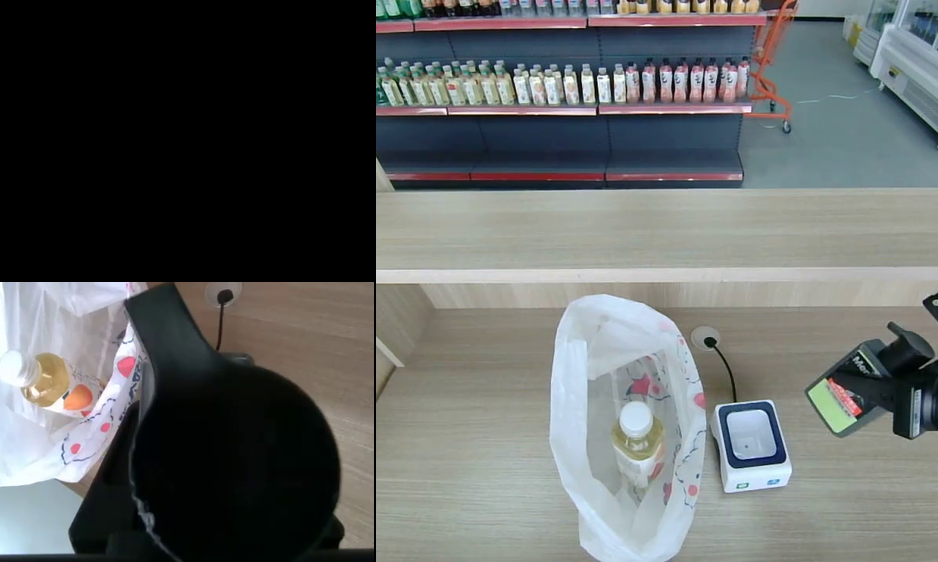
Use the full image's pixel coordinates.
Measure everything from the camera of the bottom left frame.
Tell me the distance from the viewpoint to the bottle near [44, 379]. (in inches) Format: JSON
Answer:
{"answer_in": 10.9}
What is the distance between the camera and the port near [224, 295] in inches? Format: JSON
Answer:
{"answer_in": 16.1}
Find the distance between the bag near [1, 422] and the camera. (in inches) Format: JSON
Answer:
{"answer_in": 12.5}
